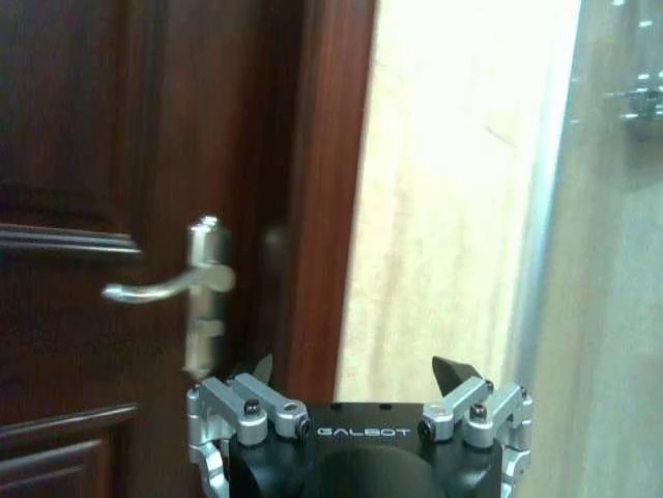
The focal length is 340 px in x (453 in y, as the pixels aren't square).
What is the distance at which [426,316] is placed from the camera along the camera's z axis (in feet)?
1.846

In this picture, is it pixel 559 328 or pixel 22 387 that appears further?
pixel 559 328

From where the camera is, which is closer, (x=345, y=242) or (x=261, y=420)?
(x=261, y=420)

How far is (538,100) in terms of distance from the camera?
707 mm

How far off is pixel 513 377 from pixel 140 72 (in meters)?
0.794

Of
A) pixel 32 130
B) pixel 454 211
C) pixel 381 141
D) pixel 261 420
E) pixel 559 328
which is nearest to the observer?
pixel 261 420

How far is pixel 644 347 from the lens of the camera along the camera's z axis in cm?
60.8

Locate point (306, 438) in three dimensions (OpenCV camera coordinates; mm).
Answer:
(-11, 52, 127)

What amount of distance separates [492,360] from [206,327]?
58.7 centimetres

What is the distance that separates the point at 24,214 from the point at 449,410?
0.411 m

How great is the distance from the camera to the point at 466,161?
1.900ft

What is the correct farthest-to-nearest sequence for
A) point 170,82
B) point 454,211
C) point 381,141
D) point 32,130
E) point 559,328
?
1. point 559,328
2. point 454,211
3. point 381,141
4. point 170,82
5. point 32,130

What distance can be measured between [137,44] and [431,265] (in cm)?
45.9

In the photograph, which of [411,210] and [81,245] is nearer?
[81,245]

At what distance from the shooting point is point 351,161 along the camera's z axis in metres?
0.409

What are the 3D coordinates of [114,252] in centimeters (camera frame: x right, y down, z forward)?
(-24.9, 0.0, 37.7)

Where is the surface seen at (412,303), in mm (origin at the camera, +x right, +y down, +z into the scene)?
(122, 60, 538)

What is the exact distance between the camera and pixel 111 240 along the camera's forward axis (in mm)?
375

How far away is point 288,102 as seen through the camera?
0.421m

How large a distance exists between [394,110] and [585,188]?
49.4 cm

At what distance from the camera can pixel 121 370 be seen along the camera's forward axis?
0.395 metres

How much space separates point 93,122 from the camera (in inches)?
13.91

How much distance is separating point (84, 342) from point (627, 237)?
2.881 ft
